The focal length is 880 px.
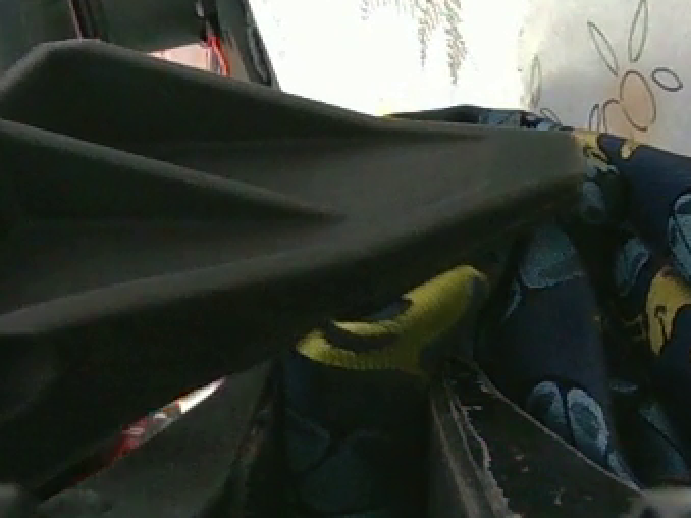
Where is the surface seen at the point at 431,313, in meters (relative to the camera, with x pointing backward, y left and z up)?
(-0.116, -0.011, -0.007)

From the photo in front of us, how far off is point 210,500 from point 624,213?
89mm

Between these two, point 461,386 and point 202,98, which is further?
point 202,98

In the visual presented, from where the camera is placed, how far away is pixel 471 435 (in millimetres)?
91

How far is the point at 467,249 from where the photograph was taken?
110mm

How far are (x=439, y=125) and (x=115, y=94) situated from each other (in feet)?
0.157

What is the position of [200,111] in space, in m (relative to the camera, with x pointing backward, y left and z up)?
(-0.130, 0.021, 0.022)

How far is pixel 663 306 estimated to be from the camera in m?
0.127

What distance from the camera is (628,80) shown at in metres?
0.137

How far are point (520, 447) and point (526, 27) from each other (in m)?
0.101

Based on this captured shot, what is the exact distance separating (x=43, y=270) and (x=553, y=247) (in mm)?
71

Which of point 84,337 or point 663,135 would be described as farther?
point 663,135

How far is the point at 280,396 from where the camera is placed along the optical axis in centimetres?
11.0

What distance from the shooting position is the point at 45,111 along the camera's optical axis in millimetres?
126

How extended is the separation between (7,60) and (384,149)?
0.357 meters

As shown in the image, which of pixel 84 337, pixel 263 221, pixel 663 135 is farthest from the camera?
pixel 663 135

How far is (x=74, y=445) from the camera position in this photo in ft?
0.299

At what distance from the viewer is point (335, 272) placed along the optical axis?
0.329 feet

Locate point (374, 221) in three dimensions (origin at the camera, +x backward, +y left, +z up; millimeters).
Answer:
(-109, -4, 5)

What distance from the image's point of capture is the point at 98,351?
0.089 metres

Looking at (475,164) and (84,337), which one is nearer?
(84,337)

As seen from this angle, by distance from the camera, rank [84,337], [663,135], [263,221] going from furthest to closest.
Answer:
[663,135] > [263,221] > [84,337]

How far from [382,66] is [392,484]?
162mm
